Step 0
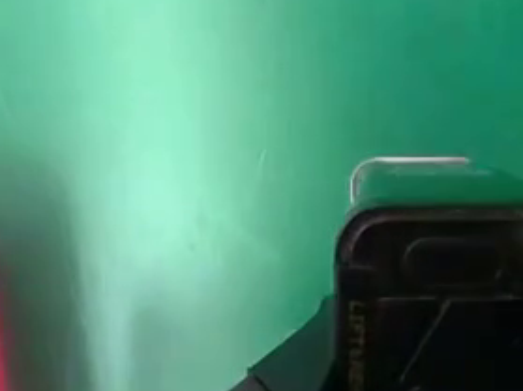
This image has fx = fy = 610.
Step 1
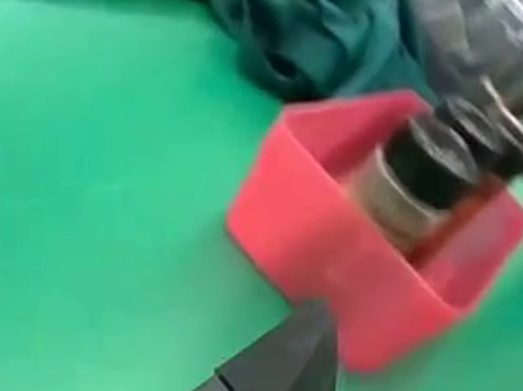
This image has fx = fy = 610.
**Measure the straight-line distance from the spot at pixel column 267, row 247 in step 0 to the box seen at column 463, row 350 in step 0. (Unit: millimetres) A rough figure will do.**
110mm

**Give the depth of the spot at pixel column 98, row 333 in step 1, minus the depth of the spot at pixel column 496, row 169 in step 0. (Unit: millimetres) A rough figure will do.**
55mm

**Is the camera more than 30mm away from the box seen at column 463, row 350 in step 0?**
yes

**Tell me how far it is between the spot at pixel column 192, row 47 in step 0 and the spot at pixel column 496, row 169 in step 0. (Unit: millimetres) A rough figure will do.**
100mm

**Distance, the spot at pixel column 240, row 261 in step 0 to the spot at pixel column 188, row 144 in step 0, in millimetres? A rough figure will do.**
38mm

